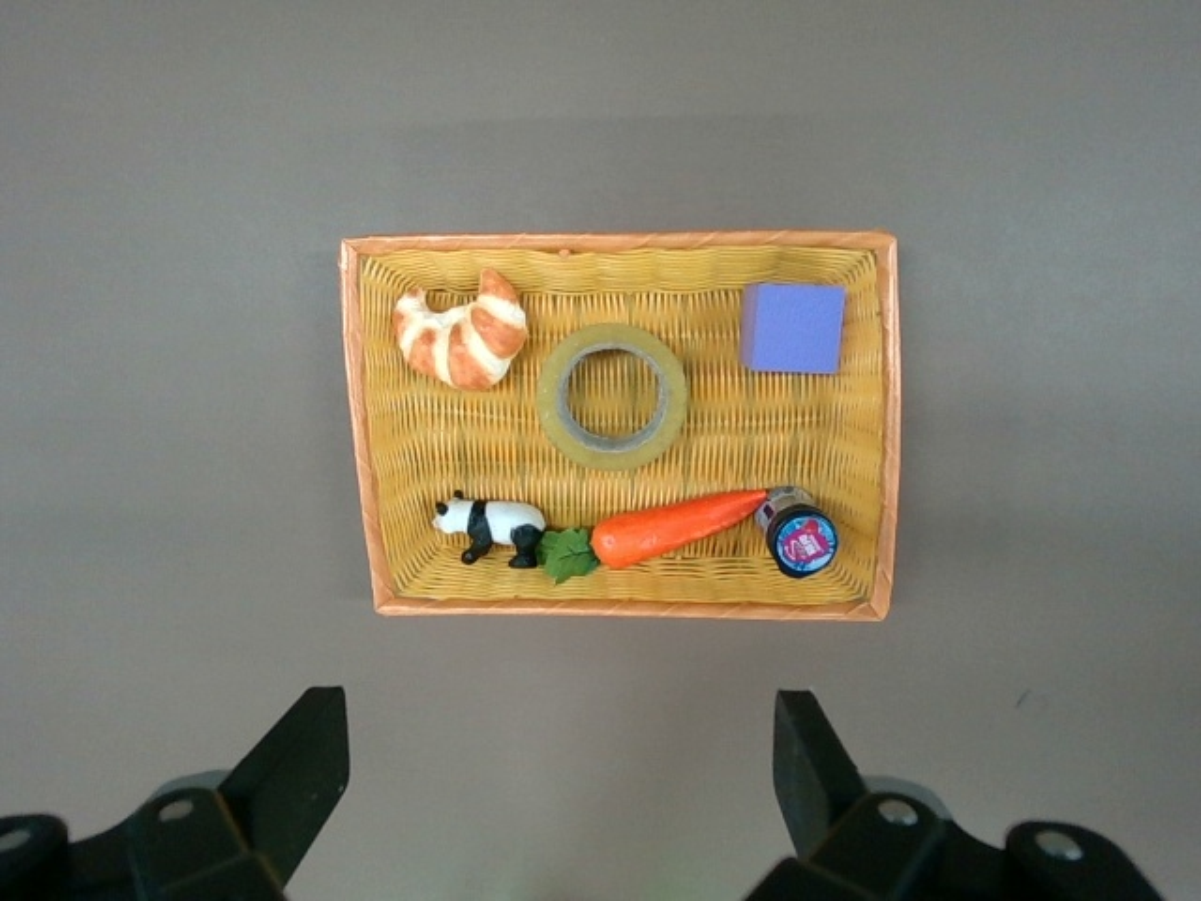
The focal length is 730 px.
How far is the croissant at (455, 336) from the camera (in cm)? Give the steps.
Physical span ≈ 9.6 cm
Opposite edges: (402, 352), (523, 318)
Span in the image = √((523 - 402)² + (352 - 318)²) = 126 px
Distance = focal length × physical span / span in the image = 730 × 9.6 / 126 = 55.6 cm
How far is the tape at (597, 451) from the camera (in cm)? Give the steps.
Physical span ≈ 11.1 cm
Opposite edges: (537, 396), (687, 396)
Span in the image = 687 - 537 = 150 px
Distance = focal length × physical span / span in the image = 730 × 11.1 / 150 = 54.0 cm
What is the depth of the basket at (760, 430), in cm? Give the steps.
Physical span ≈ 40.0 cm
Opposite edges: (353, 425), (897, 425)
Span in the image = 897 - 353 = 544 px
Distance = focal length × physical span / span in the image = 730 × 40.0 / 544 = 53.7 cm
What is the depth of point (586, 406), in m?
0.593
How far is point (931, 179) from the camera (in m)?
0.551
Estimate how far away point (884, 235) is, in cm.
50.3
